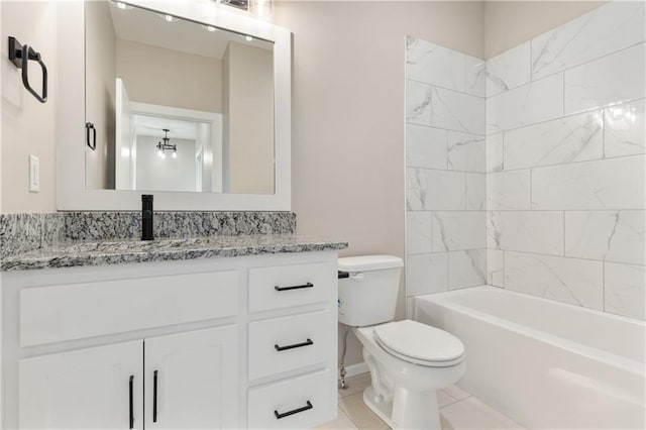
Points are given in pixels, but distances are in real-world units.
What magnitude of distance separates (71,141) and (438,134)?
6.80ft

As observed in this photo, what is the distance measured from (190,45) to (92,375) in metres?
1.40

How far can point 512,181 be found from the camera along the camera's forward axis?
2330mm

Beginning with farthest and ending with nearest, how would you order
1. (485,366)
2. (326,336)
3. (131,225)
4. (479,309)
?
(479,309), (485,366), (131,225), (326,336)

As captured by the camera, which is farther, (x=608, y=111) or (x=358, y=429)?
(x=608, y=111)

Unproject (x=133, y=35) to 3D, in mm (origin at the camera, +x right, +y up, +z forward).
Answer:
(-841, 796, 1439)

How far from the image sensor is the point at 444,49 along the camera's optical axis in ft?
7.52

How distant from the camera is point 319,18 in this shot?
1849 millimetres

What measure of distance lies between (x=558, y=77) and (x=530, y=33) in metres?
0.41

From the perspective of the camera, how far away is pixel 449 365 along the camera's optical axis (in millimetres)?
1337

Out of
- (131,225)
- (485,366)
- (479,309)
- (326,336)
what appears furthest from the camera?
(479,309)

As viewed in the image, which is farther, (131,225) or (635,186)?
(635,186)

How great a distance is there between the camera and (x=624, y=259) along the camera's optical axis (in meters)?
1.78

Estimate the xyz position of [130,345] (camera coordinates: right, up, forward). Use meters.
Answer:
(-0.52, -0.35, 0.87)

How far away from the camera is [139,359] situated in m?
0.89

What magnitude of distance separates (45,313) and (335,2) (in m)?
1.99

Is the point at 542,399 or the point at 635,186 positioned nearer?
the point at 542,399

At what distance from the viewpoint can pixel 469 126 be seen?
2.41 m

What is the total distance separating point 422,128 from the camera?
2.19m

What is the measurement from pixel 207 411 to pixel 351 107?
1.66 meters

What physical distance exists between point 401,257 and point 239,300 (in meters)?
1.34

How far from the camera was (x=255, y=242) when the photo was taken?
1.18 meters

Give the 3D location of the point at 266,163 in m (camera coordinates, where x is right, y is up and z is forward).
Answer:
(-0.29, 0.27, 1.70)
